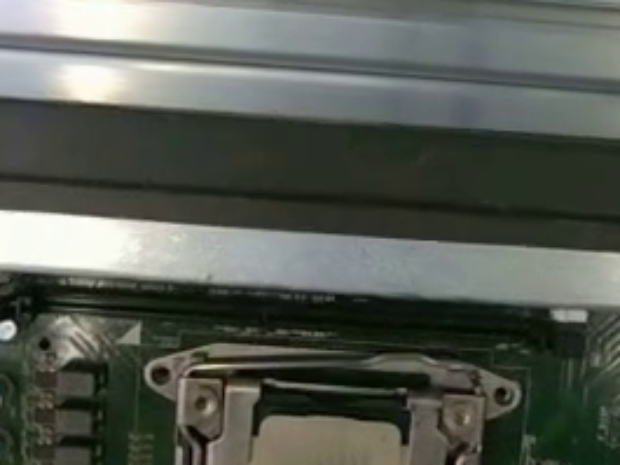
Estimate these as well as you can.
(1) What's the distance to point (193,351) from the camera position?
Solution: 25.9 centimetres
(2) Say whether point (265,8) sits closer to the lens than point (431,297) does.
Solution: no
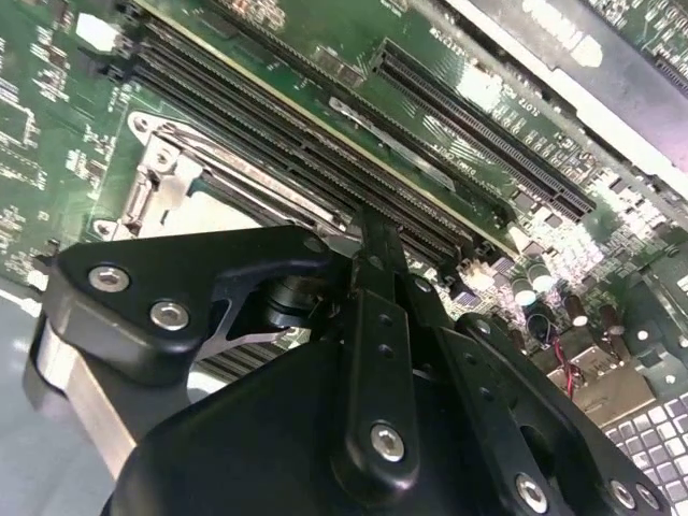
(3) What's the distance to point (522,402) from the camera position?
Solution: 9.8 centimetres
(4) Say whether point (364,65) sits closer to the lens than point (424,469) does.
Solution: no
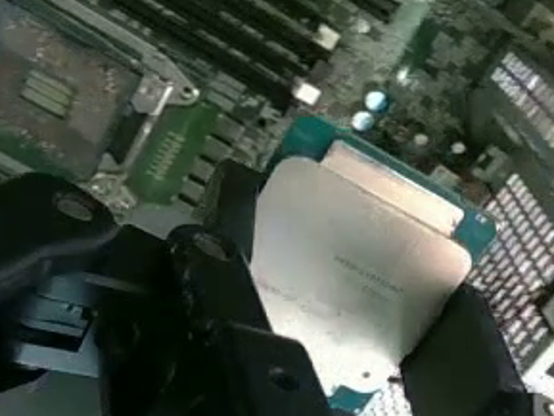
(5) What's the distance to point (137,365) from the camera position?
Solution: 10.6 centimetres
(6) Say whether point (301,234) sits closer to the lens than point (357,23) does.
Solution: yes
